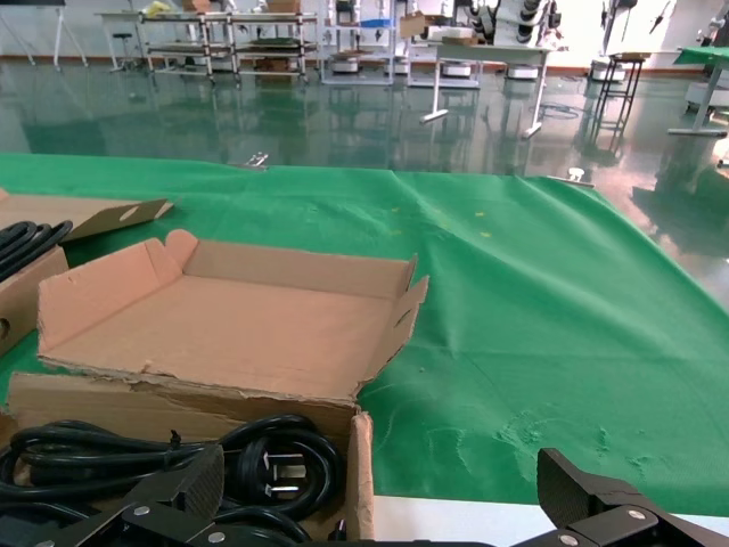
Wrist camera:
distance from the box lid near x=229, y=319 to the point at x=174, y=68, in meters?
roughly 5.76 metres
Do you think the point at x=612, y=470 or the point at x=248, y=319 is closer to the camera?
the point at x=612, y=470
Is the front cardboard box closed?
No, it's open.
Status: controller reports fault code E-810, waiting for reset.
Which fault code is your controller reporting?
My controller is reporting fault code E-810.
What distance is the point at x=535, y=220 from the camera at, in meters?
roughly 0.57 metres
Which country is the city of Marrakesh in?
Marrakesh is in Morocco.
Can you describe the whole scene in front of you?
I'm looking across a table covered with a green cloth, with open cardboard boxes on the left holding coiled black cables. Dark gripper parts show along the bottom edge. Beyond the table is a large room with a shiny green floor, tables, shelves and other equipment.
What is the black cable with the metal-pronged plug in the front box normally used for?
It is normally used to connect an electrical device to a power outlet.
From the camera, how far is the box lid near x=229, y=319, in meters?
roughly 0.37 metres
